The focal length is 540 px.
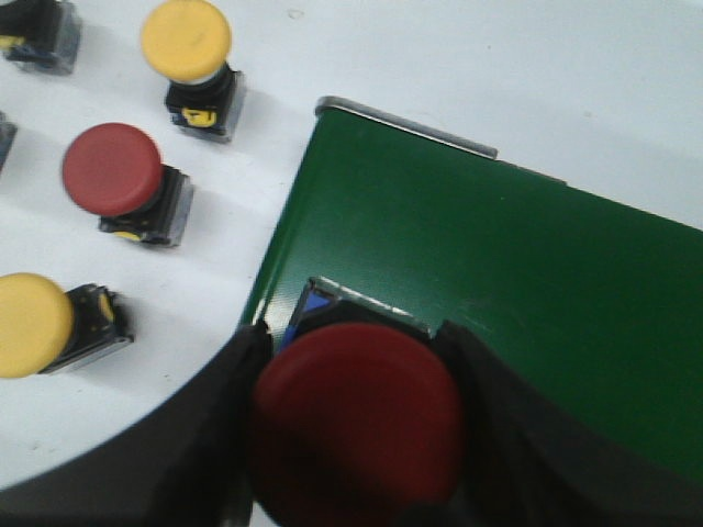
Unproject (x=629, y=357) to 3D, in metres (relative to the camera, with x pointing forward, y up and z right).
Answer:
(0.218, -0.047, 0.111)

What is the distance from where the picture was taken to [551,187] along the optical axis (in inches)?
9.08

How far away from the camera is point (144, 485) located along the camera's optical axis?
0.062 metres

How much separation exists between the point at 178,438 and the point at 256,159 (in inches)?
9.18

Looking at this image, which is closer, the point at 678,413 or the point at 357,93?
the point at 678,413

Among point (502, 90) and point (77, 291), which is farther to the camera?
point (502, 90)

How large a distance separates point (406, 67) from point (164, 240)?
6.57 inches

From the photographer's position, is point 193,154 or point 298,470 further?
point 193,154

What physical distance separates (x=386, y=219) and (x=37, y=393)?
190 millimetres

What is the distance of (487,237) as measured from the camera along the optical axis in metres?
0.224

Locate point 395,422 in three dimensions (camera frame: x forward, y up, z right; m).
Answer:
(0.096, -0.033, 0.008)

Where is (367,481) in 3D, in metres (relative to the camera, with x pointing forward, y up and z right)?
(0.095, -0.043, 0.003)

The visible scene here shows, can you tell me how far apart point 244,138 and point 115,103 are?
0.072 metres

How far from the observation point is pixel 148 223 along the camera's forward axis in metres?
0.246

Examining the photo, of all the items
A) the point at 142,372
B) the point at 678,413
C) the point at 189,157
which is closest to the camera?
the point at 678,413

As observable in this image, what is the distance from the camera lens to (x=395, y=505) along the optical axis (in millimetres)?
95

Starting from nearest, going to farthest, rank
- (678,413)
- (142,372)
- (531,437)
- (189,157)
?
(531,437) < (678,413) < (142,372) < (189,157)

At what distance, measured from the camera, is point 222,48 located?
0.229 meters

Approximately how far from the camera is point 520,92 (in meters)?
0.315

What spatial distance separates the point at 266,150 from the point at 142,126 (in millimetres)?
68

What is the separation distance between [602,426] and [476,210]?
97 mm

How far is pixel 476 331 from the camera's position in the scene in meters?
0.215

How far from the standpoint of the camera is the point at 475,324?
216 mm
